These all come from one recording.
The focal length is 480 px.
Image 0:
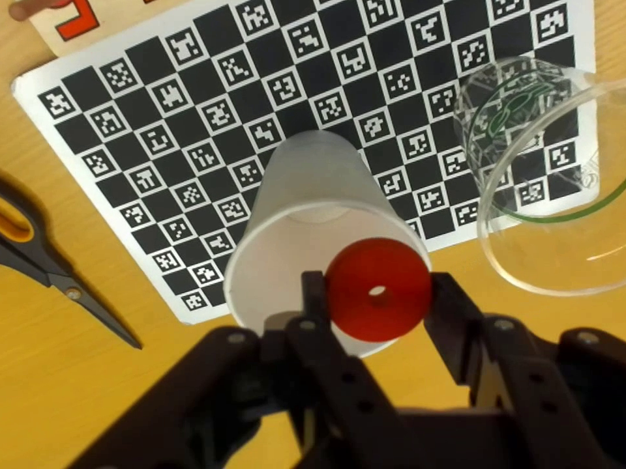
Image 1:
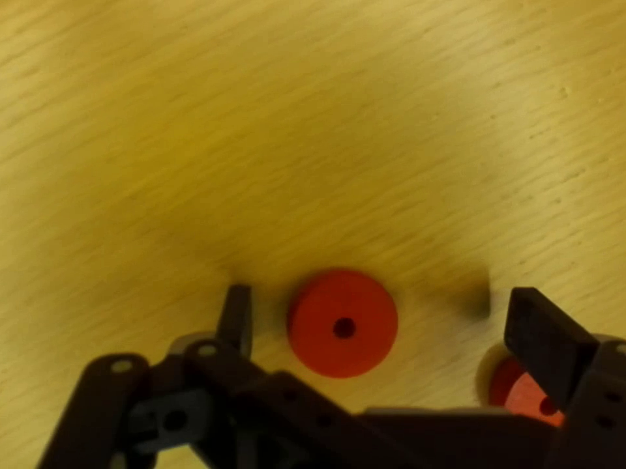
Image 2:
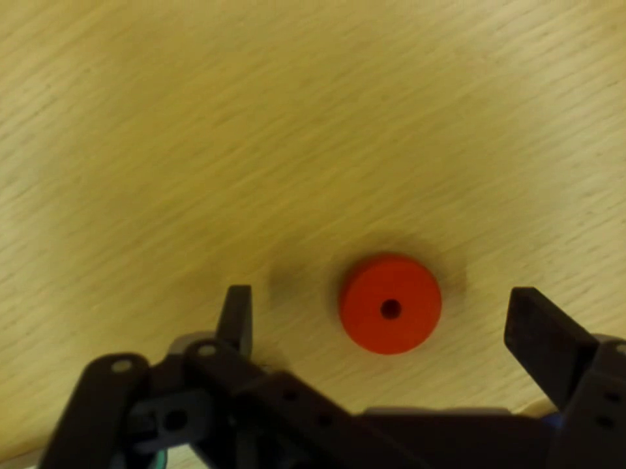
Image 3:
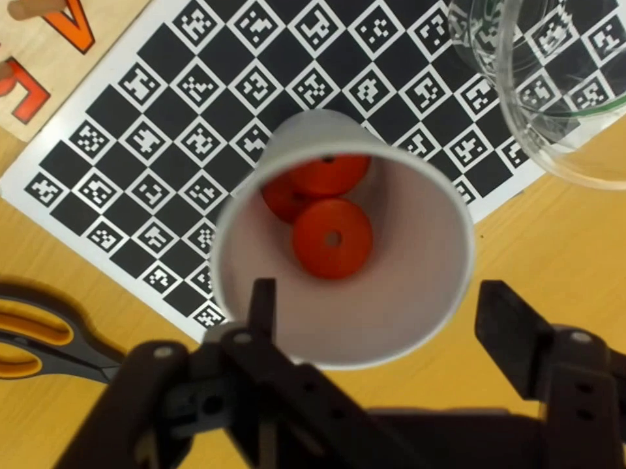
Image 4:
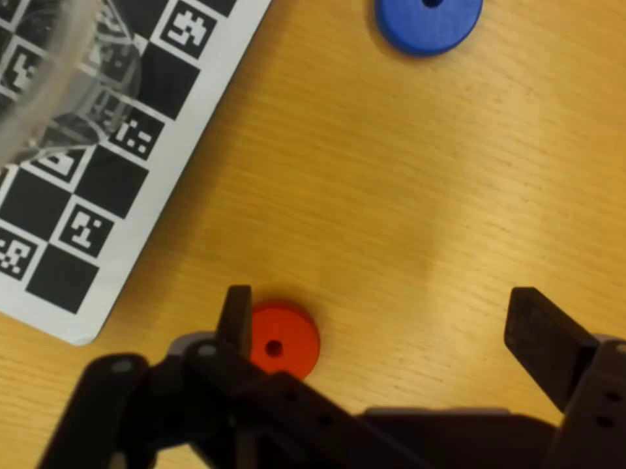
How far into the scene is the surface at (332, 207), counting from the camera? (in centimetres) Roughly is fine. The surface at (332, 207) sits about 19 centimeters away.
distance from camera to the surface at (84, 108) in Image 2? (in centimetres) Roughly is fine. Roughly 16 centimeters.
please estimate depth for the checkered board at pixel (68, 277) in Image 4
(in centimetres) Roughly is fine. It's about 17 centimeters away.
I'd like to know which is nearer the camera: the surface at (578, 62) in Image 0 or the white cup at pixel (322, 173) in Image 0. The white cup at pixel (322, 173) in Image 0.
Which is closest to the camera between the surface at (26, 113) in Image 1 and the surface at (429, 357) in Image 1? The surface at (26, 113) in Image 1 is the nearer one.
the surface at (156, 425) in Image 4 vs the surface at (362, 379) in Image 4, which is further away The surface at (362, 379) in Image 4, it's more distant.
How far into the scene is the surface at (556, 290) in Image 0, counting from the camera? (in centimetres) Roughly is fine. That's 21 centimeters.
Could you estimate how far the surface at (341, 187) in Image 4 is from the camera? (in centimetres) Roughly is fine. Close to 19 centimeters.
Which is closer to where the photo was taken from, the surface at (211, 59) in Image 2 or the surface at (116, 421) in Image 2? the surface at (116, 421) in Image 2
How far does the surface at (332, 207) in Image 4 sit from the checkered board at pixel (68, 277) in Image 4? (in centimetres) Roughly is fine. Approximately 10 centimeters.
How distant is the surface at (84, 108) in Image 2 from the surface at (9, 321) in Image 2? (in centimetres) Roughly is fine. Around 9 centimeters.
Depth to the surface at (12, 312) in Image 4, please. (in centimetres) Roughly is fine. It's about 17 centimeters away.
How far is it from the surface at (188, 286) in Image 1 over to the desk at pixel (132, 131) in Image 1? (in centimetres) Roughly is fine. 5 centimeters
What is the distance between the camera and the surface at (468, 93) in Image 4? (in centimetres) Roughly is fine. Depth: 19 centimeters.
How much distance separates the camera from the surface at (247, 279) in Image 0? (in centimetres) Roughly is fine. Around 21 centimeters.
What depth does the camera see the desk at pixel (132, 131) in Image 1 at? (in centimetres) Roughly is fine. Its depth is about 15 centimeters.
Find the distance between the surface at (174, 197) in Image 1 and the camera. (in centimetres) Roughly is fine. Maybe 15 centimeters.
